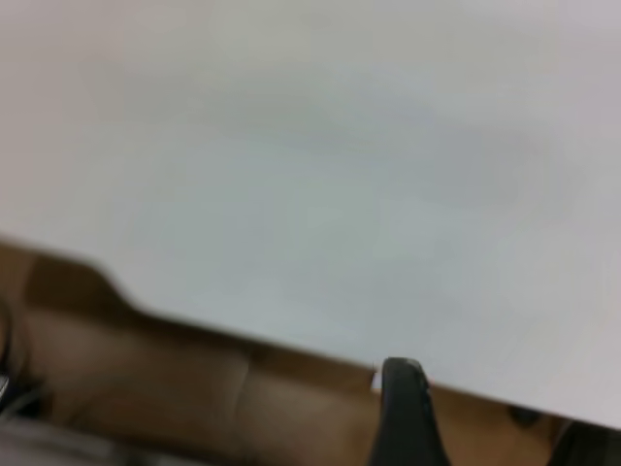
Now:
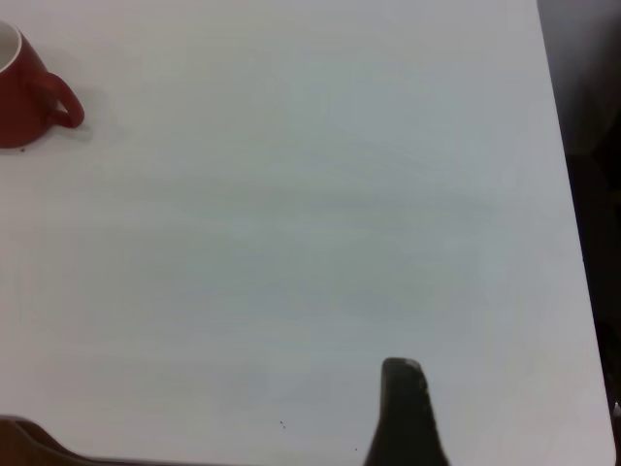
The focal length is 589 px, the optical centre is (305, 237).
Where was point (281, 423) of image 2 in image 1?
[346, 312]
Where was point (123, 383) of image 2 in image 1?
[193, 245]
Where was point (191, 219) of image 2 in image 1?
[279, 79]
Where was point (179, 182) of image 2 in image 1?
[270, 32]
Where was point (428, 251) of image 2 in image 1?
[538, 155]
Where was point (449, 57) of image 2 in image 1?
out of view
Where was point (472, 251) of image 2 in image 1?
[589, 162]
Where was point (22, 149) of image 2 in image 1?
out of view
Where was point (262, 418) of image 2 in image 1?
[327, 304]
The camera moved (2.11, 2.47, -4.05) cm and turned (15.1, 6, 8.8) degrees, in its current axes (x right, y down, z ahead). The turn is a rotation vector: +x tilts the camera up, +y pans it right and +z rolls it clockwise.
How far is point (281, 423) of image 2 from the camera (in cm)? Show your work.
Same point in image 1: (346, 312)
Lens distortion: small
Without the rotation = (346, 312) rotated by (-15.1, -6, -8.8) degrees = (309, 475)
Disparity in y = 475 − 423 = 52 px
Pixels from centre = 475 − 237 = 238 px
Depth = (focal length × move down − pixels from centre × move ahead) / disparity = (589 × 2.47 − 238 × (-4.05)) / 52 = (1454.83 − (-963.9)) / 52 = 2418.73 / 52 = 46.5 cm
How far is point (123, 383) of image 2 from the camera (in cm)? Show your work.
Same point in image 1: (193, 245)
Lens distortion: small
Without the rotation = (193, 245) rotated by (-15.1, -6, -8.8) degrees = (136, 430)
Disparity in y = 430 − 383 = 47 px
Pixels from centre = 430 − 237 = 193 px
Depth = (focal length × move down − pixels from centre × move ahead) / disparity = (589 × 2.47 − 193 × (-4.05)) / 47 = (1454.83 − (-781.65)) / 47 = 2236.48 / 47 = 47.6 cm
